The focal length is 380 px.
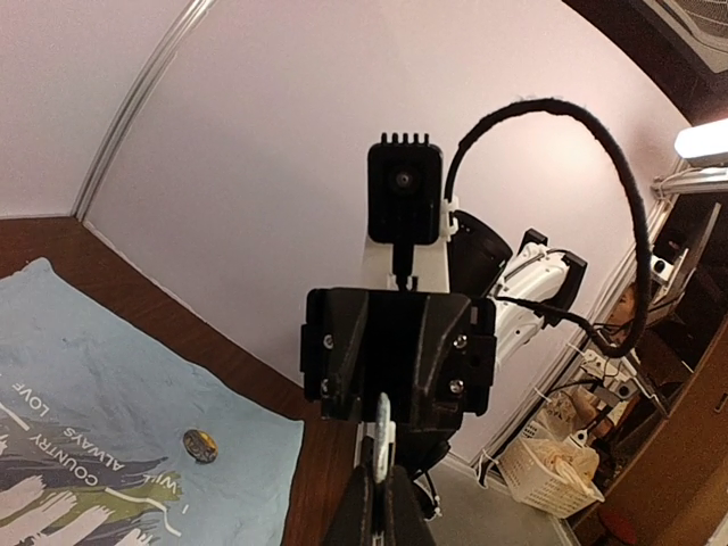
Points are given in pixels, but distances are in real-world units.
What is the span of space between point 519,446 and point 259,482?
1.947 feet

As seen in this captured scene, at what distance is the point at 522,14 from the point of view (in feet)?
1.970

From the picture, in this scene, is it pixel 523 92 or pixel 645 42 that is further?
pixel 645 42

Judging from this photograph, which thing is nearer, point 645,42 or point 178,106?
point 178,106

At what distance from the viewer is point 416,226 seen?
0.181m

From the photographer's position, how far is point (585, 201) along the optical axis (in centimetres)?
66.1

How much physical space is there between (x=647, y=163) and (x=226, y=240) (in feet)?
2.874

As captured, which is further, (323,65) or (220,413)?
(323,65)

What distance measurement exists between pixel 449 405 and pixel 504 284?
9.74 inches

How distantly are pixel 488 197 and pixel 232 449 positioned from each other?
57.8 cm

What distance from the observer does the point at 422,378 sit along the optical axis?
12.3 cm

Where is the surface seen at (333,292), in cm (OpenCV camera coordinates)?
(-1.8, 0.4, 17.8)

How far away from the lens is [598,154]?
64.4 centimetres

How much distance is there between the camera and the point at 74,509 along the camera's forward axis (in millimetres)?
204

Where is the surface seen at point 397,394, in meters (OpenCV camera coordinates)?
(0.012, 0.054, 0.182)

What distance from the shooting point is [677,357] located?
295.2cm

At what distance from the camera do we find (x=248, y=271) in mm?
685

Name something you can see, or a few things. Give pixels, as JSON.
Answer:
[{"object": "brooch", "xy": [382, 439]}]
